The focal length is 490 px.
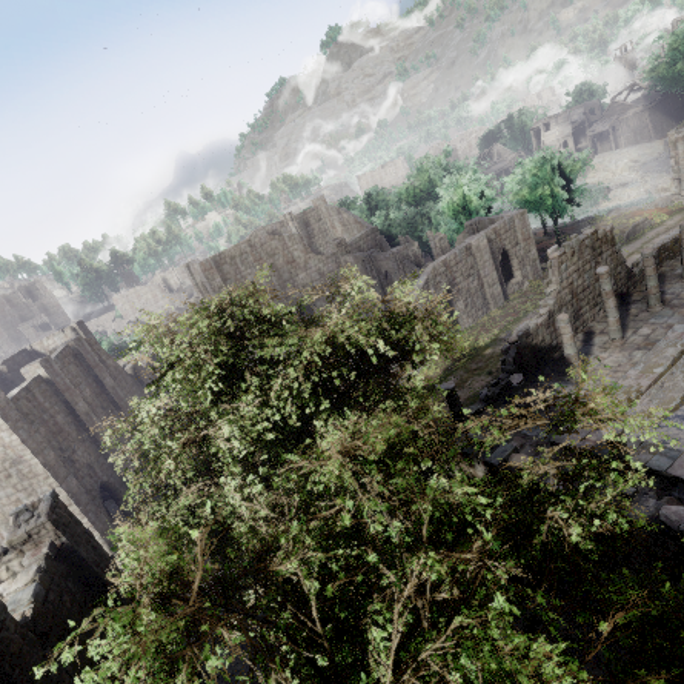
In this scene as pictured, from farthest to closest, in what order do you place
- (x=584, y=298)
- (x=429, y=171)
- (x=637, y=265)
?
(x=429, y=171) → (x=637, y=265) → (x=584, y=298)

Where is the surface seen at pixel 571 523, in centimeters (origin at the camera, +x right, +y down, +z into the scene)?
(340, 269, 693)

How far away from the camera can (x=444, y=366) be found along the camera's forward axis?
3410 cm

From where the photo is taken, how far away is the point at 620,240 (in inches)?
1622

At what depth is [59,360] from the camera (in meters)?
32.2

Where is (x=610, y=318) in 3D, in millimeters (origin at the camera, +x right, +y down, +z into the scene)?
(13168, -1074, 23649)

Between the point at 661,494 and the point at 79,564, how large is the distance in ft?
60.8

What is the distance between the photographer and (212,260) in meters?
48.3

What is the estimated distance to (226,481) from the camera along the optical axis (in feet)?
41.4

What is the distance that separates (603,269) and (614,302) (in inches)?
67.5

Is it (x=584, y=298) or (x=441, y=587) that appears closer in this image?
(x=441, y=587)

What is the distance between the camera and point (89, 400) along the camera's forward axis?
33291 millimetres

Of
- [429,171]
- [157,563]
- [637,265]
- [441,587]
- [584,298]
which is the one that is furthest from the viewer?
[429,171]

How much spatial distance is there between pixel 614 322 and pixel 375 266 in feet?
96.9

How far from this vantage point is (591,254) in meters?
26.3

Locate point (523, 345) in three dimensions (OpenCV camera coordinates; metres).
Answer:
(9.13, 0.21, 24.36)

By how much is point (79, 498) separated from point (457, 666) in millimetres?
29370

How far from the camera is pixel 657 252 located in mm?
29279

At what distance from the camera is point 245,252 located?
1959 inches

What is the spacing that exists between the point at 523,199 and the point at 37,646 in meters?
45.8

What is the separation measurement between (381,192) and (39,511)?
73.1m

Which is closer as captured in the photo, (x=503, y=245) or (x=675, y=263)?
(x=675, y=263)

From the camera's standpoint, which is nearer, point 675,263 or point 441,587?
point 441,587
